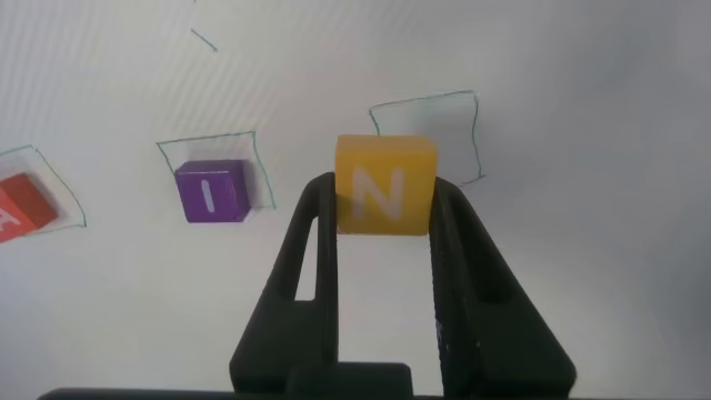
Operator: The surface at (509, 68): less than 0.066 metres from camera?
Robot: No
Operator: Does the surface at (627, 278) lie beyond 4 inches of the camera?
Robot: Yes
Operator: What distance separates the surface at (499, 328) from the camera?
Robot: Roughly 72 millimetres from the viewpoint.
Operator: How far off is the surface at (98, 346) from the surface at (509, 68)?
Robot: Estimated: 313 millimetres.
